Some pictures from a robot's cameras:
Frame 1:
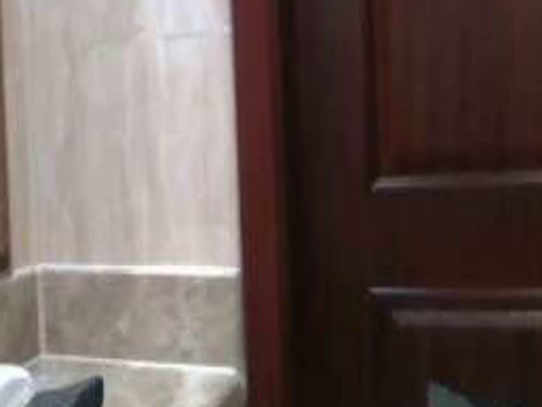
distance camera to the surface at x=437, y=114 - 114.3 cm.
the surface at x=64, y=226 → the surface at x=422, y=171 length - 61.9 cm.
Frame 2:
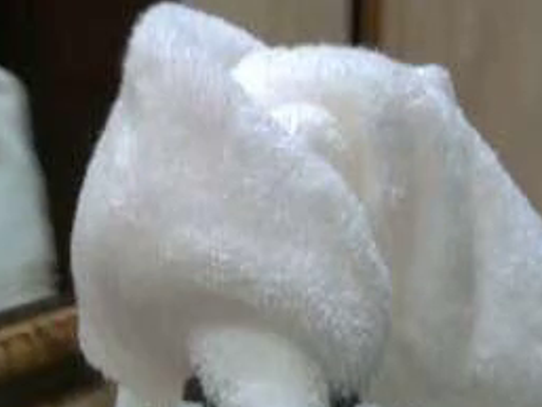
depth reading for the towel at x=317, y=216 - 20.0 cm.
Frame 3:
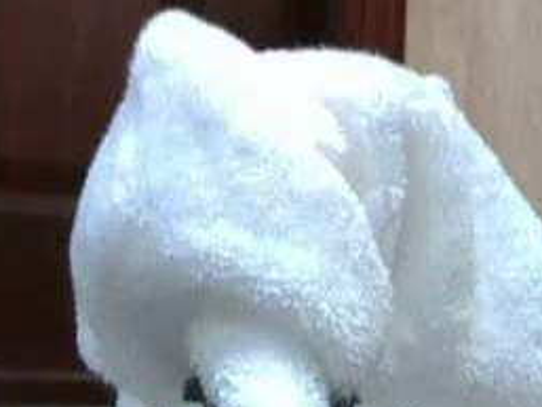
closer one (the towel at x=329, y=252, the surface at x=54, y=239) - The towel at x=329, y=252.
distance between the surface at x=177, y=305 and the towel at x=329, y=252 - 4.6 cm.
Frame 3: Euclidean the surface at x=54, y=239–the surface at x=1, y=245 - 5.6 cm.
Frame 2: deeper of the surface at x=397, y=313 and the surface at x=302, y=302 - The surface at x=397, y=313.
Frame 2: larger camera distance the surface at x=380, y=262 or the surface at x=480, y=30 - The surface at x=480, y=30.
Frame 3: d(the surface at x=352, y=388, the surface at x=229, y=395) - 3.7 cm.
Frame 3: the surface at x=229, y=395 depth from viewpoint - 18.8 cm.
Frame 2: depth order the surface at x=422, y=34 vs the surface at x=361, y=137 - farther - The surface at x=422, y=34.
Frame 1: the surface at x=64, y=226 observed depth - 120.0 cm.
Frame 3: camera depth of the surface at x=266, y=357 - 19.2 cm.
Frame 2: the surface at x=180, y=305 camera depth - 20.6 cm.
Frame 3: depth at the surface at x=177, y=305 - 20.2 cm.
